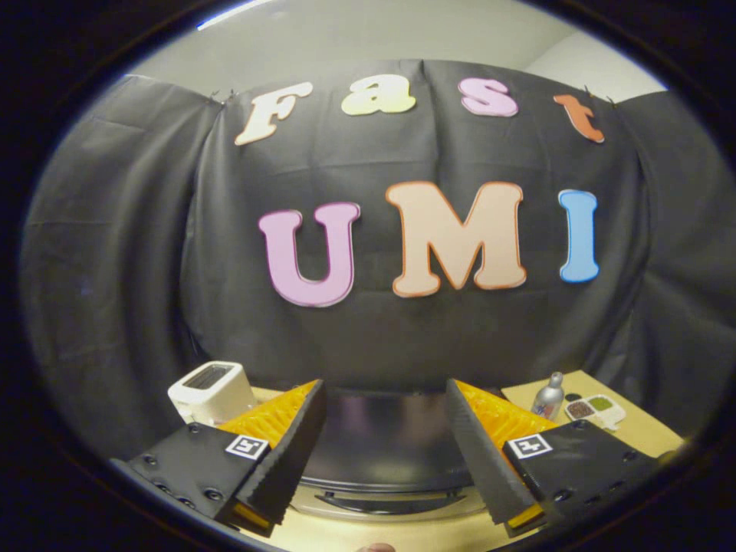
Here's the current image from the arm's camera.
Input: Taking depth into account, what's the distance between the surface at (349, 196) and the toaster oven seen at (388, 452) in centimeters? A rough figure will do. Don't use digits.
Output: sixty-eight centimetres
Input: What's the distance between the metal bottle seen at (548, 397) and the surface at (215, 157) in centimeters? A rough figure will do. Don't use digits.
Output: one hundred twenty-five centimetres
Input: Next, the distance between the surface at (516, 425) and the white toaster seen at (210, 391). [centimeters] A rough figure will do. Don't use digits.
Output: fifty-one centimetres
Input: Between the surface at (218, 175) and the surface at (499, 245), what's the distance in centimeters? A rough figure will do. Don't use digits.
Output: ninety-four centimetres
